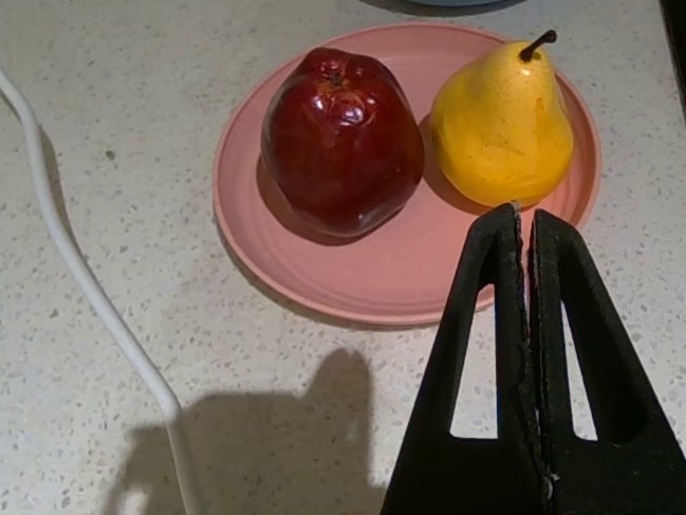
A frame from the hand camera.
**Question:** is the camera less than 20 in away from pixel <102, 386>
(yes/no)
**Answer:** yes

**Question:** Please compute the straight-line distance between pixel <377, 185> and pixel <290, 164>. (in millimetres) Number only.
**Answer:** 40

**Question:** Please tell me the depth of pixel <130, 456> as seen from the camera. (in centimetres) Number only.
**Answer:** 32.0

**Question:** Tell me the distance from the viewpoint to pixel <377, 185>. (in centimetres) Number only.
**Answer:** 31.5

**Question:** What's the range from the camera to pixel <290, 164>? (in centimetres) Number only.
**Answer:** 31.3

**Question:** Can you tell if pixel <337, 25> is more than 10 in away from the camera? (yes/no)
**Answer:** yes

